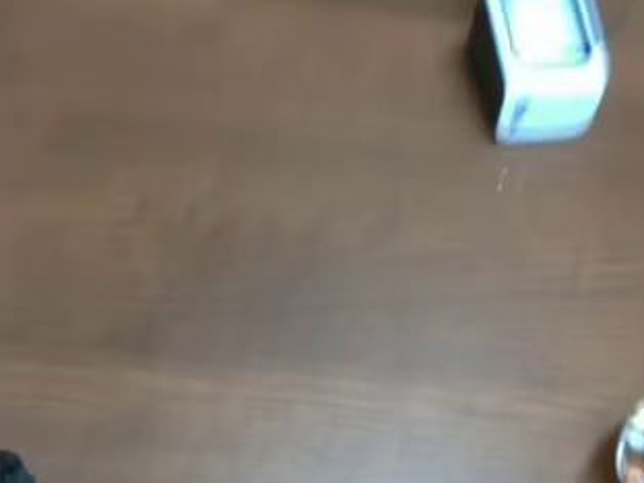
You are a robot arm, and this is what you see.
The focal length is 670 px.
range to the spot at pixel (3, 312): 42.9 cm.
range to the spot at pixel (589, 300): 47.4 cm.
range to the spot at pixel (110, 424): 39.6 cm.
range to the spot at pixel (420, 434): 40.8 cm.
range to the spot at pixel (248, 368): 42.3 cm.
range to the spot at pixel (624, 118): 58.5 cm.
